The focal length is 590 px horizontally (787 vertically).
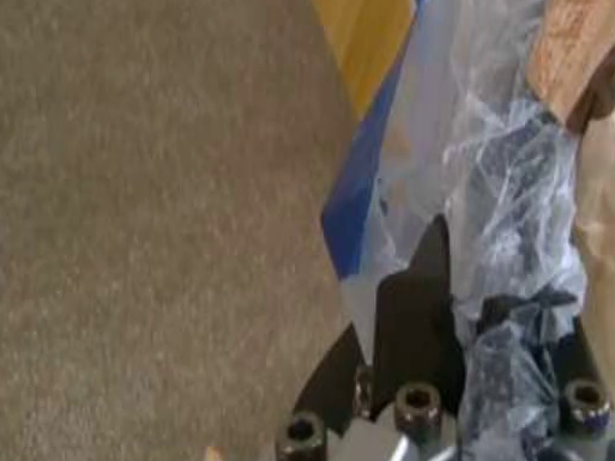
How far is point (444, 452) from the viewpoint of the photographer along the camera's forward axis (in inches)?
3.69

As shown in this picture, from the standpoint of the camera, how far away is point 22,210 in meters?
0.459

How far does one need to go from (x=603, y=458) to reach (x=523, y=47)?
64 millimetres

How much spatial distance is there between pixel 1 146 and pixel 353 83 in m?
0.306

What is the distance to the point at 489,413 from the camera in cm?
9.6

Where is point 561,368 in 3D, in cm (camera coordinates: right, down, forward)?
(4.6, 1.9, 9.9)

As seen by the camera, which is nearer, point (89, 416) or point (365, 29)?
point (89, 416)

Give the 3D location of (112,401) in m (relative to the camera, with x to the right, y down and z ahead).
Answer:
(-0.128, 0.087, 0.413)

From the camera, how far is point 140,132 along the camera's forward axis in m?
0.517

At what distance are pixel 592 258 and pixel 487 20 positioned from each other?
4.5cm

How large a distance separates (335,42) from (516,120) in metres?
0.533

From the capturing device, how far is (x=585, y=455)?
8.8 centimetres

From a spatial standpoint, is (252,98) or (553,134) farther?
(252,98)

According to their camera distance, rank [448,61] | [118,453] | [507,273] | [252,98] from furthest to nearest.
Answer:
[252,98], [118,453], [448,61], [507,273]

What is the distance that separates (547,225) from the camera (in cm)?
10.8

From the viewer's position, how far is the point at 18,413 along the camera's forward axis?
15.60 inches

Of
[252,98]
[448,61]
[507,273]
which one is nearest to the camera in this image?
[507,273]

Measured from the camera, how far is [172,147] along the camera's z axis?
0.518 m

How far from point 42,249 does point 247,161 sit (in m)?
0.168

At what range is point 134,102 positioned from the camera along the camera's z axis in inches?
20.85

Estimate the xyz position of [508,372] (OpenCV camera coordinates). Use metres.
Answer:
(0.035, 0.019, 0.098)

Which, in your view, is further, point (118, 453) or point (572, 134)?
point (118, 453)

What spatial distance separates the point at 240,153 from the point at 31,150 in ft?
0.514
